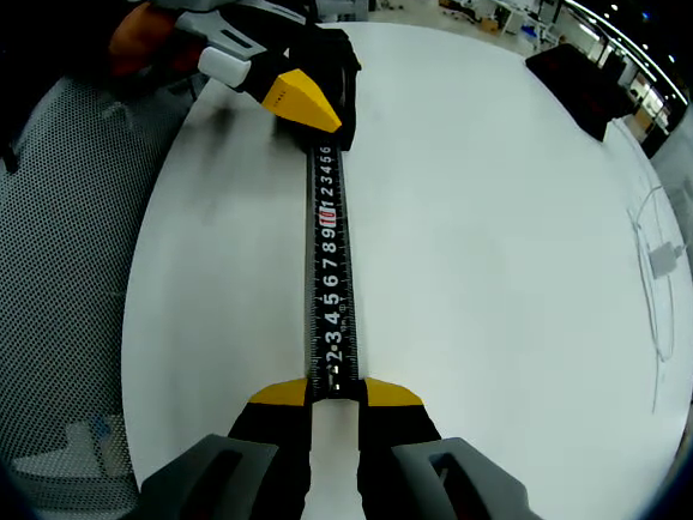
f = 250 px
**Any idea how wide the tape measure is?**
Approx. 0.021m

